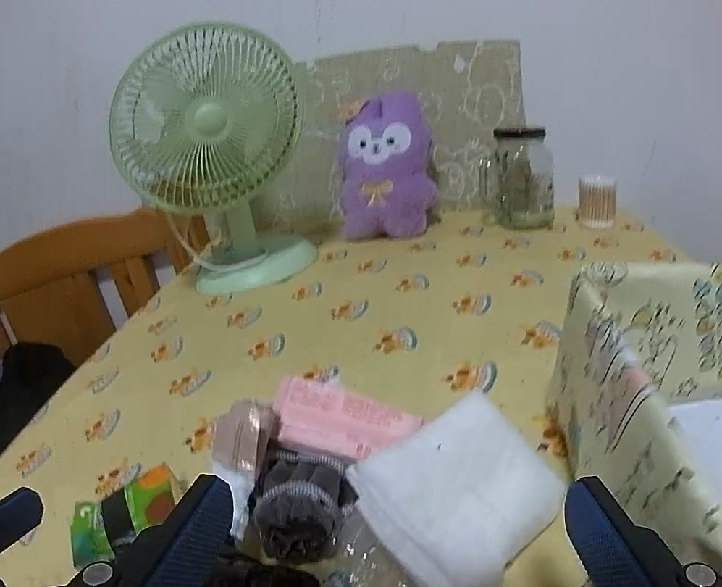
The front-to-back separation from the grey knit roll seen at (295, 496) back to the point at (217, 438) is 0.029 m.
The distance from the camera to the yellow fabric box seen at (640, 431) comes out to 0.107 m.
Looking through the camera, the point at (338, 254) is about 0.597 m away.
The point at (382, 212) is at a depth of 0.598 m.
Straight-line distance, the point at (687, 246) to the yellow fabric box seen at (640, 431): 0.748 m.
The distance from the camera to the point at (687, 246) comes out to 0.646 m.
